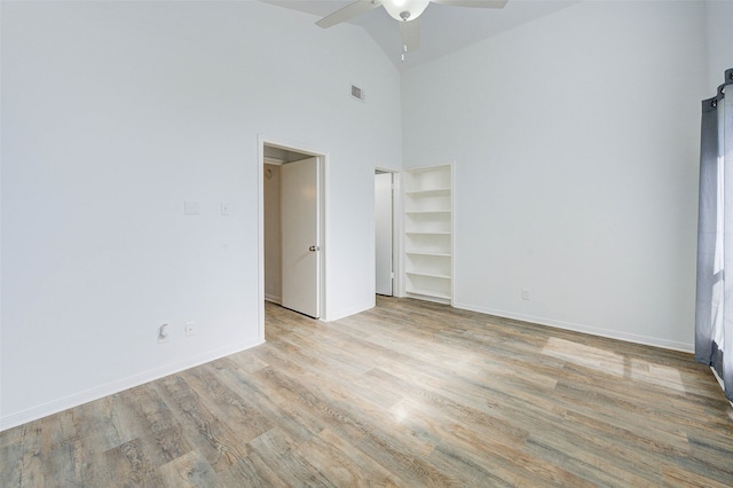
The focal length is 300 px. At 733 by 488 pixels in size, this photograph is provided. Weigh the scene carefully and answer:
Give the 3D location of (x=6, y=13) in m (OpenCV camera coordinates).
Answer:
(-2.12, -1.36, 1.79)

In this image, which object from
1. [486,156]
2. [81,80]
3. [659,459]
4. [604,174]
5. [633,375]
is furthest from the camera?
[486,156]

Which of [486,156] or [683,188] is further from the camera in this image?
[486,156]

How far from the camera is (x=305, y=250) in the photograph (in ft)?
12.8

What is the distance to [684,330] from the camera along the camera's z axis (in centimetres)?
285

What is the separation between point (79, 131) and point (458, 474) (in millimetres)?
3054

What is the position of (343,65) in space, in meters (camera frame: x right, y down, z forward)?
(-0.29, -2.23, 3.80)

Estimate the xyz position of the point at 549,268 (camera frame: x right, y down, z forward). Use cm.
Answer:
(214, 29, 355)

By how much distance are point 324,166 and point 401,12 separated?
72.8 inches

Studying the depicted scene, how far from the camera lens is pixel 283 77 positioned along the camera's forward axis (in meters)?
3.18

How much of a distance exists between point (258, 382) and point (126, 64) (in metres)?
2.53

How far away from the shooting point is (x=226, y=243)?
9.18 ft

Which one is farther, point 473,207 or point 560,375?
point 473,207

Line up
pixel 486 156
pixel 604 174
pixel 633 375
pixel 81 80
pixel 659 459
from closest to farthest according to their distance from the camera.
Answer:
pixel 659 459 → pixel 81 80 → pixel 633 375 → pixel 604 174 → pixel 486 156

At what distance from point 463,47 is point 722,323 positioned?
3920 millimetres

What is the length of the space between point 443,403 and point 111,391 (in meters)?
2.35

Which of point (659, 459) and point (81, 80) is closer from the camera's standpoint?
point (659, 459)

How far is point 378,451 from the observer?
1.60m

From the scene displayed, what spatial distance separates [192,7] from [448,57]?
3.14 metres

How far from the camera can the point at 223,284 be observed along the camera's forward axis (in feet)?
9.20

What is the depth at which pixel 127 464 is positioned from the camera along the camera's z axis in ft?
5.03

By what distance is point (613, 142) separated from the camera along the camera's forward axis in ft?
10.2

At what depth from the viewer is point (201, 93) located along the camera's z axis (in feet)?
8.53
